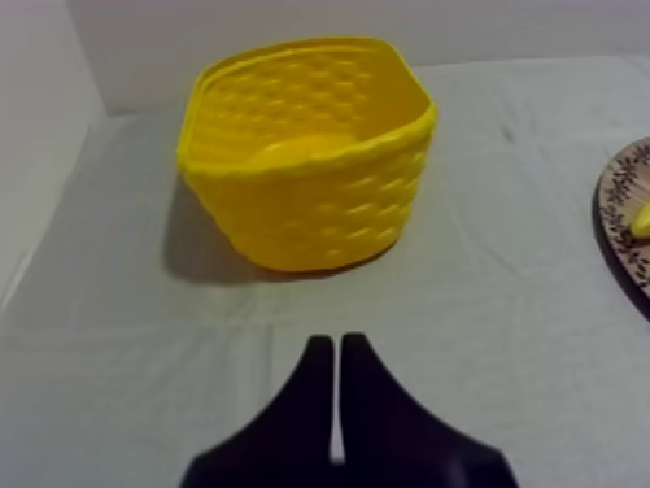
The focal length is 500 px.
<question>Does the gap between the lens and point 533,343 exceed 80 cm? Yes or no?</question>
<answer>no</answer>
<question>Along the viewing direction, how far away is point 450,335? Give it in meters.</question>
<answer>Maybe 0.337 m.</answer>
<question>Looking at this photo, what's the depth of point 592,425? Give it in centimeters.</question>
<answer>26.6 cm from the camera.</answer>
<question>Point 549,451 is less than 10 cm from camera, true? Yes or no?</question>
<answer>no</answer>
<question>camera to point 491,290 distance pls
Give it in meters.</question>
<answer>It's 0.361 m away.</answer>
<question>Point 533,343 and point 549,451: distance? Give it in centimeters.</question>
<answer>It's about 8.1 cm.</answer>
